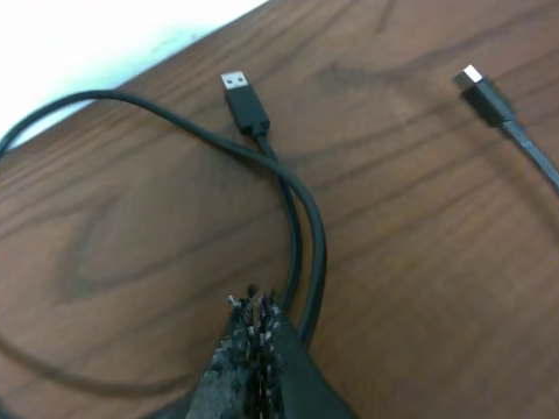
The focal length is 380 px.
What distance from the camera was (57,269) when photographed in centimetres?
18.3

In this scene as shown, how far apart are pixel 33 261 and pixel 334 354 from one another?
0.157 m

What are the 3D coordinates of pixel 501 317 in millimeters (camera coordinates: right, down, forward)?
(90, 44, 161)

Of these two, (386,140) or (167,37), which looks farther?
(167,37)

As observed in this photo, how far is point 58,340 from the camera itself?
169 millimetres

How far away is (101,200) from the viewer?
0.644 feet

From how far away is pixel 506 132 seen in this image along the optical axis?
0.194 metres

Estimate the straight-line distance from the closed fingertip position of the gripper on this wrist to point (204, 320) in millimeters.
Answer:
80

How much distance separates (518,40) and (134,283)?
240 millimetres

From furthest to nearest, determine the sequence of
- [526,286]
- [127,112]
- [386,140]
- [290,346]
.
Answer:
[127,112] → [386,140] → [526,286] → [290,346]

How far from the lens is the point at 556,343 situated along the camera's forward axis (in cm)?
15.5

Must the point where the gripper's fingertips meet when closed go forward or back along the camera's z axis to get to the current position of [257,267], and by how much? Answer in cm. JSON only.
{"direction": "forward", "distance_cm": 8.2}

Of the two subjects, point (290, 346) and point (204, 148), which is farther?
point (204, 148)

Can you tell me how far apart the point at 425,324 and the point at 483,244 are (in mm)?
44

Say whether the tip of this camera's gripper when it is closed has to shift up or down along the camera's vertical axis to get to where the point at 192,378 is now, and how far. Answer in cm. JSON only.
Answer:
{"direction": "down", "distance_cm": 3.8}

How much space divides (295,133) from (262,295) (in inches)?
3.44

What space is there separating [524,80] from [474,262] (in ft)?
0.343

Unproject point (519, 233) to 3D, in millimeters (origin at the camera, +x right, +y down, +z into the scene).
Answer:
(105, 10, 174)

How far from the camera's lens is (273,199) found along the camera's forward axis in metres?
0.190

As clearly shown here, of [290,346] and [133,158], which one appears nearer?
[290,346]

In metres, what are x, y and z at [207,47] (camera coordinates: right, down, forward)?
(-0.045, -0.102, 0.233)

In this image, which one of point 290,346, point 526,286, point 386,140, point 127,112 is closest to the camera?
point 290,346

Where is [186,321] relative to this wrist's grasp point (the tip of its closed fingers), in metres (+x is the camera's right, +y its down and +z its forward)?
(-0.034, 0.017, 0.074)

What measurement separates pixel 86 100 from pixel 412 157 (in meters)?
0.192

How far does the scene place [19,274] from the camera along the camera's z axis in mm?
183

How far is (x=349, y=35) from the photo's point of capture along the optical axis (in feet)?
0.743

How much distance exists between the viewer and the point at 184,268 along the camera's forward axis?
7.04 inches
